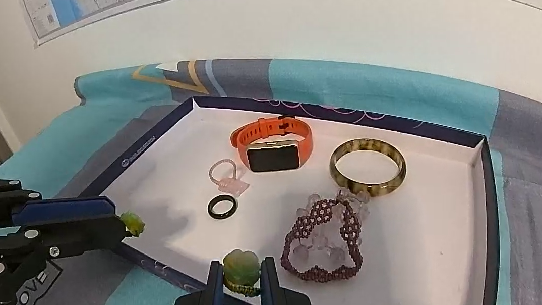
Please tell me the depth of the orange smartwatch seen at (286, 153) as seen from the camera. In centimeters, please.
24
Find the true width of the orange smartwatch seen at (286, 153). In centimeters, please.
6
